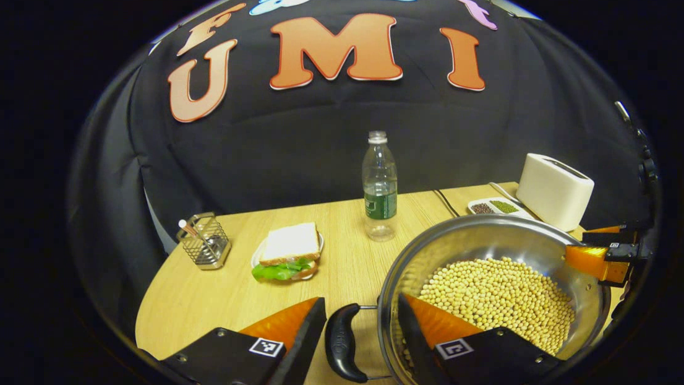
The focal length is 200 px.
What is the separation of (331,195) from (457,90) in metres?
0.569

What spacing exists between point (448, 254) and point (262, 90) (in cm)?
59.3

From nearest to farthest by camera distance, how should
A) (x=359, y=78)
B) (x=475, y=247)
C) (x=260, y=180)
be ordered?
1. (x=475, y=247)
2. (x=359, y=78)
3. (x=260, y=180)

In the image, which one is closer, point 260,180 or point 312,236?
point 312,236

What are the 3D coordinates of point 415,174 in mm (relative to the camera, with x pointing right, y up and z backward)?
(240, 69, -610)

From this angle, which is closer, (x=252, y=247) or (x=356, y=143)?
(x=252, y=247)

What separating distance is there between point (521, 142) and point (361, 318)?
839mm

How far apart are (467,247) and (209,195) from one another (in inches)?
30.00

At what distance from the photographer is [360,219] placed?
46.1 cm

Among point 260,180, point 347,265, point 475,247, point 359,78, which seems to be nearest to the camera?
point 475,247

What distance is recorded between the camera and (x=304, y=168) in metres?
0.590

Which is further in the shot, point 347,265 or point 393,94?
point 393,94

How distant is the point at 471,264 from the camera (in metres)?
0.199

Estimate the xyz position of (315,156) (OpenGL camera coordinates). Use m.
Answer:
(-0.081, 0.122, -0.570)

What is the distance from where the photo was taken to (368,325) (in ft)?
0.665

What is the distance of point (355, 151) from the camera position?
1.862ft

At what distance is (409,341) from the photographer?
2.93 inches

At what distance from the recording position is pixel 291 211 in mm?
529

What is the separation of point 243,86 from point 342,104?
0.298m

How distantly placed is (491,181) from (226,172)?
96.7 centimetres

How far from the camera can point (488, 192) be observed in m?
0.512

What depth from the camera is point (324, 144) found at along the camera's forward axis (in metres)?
0.551

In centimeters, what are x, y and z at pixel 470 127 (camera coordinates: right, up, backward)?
(41.9, 25.8, -51.5)
